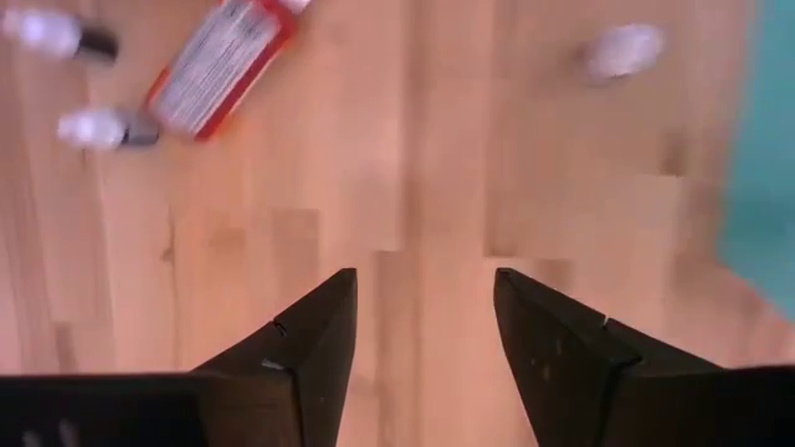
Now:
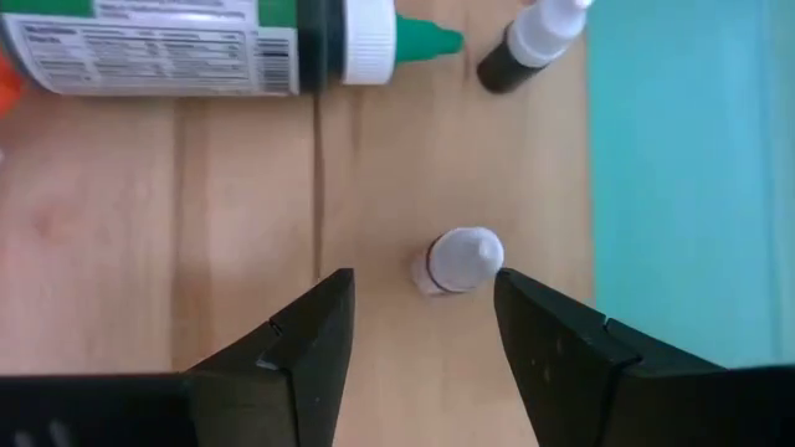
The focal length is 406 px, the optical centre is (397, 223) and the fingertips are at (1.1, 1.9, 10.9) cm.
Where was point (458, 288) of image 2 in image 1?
[624, 71]
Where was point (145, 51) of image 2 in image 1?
out of view
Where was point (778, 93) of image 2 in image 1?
out of view
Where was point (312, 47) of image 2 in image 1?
out of view
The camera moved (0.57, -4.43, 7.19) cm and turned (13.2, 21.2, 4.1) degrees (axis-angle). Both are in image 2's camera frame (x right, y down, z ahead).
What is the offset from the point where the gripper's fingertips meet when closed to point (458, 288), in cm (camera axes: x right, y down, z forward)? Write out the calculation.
Same point in image 1: (624, 71)
Lens distortion: small
Without the rotation = (624, 71) rotated by (-13.2, -21.2, -4.1) degrees = (441, 174)
Parallax in y = 174 - 288 = -114 px
Pixels from centre = 174 - 223 = -49 px
Depth = (focal length * move down - pixels from centre * move ahead) / parallax = (406 * (-4.43) - (-49) * 7.19) / (-114) = (-1798.58 - (-352.31)) / (-114) = -1446.27 / (-114) = 12.7 cm
Right of the camera = (x - centre x) * depth / focal length = (458 - 397) * 12.7 / 406 = 1.9 cm
Down from the camera = (y - centre y) * depth / focal length = (288 - 223) * 12.7 / 406 = 2.0 cm
From the fingertips = (right, down, depth) - fingertips = (1.9, 2.0, 12.7) - (1.1, 1.9, 10.9) = (0.8, 0.1, 1.8) cm
Would closing now pinch that exact spot? no
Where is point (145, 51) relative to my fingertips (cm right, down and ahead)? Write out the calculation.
Same point in image 1: out of view, so can't triangulate
Estimated depth: about 9.9 cm
Right of the camera = (x - centre x) * depth / focal length = (145 - 397) * 9.9 / 406 = -6.1 cm
Down from the camera = (y - centre y) * depth / focal length = (51 - 223) * 9.9 / 406 = -4.2 cm
From the fingertips = (right, down, depth) - fingertips = (-6.1, -4.2, 9.9) - (1.1, 1.9, 10.9) = (-7.2, -6.1, -1.0) cm
Would closing now pinch that exact spot? no
